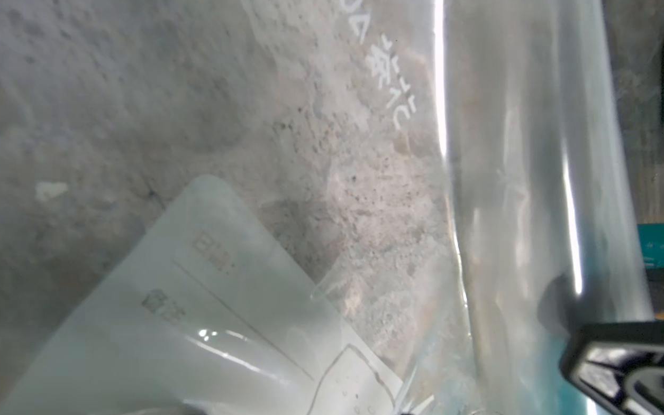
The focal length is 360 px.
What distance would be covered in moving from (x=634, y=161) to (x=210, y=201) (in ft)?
1.131

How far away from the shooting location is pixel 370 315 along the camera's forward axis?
131mm

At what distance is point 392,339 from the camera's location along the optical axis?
143 mm

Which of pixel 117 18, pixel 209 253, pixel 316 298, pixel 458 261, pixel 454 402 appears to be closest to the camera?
pixel 117 18

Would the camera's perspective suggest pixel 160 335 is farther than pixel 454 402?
No

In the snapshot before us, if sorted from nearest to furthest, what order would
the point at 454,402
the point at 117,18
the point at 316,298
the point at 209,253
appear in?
the point at 117,18 < the point at 209,253 < the point at 316,298 < the point at 454,402

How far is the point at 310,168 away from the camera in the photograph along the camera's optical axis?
0.101 meters

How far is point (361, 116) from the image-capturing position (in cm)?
10.9

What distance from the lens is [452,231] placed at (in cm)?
15.4

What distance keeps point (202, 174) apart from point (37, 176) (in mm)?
31

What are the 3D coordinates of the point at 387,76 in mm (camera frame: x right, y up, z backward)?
(16, 37, -113)

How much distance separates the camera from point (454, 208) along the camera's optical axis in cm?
15.2

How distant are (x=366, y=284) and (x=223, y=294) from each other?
54 mm

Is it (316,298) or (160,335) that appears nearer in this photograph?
(160,335)

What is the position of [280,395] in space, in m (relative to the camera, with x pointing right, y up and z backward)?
(-0.017, -0.056, -0.109)

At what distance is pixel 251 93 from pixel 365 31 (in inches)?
1.57

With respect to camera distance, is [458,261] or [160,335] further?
[458,261]

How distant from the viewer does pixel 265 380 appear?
105mm

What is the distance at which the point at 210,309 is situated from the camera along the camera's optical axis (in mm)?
88

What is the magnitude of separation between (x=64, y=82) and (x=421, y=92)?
0.101 metres

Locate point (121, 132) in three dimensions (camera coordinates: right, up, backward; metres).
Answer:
(-0.043, 0.014, -0.069)

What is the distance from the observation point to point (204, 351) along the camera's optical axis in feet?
0.293

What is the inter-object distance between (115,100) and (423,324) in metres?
0.136
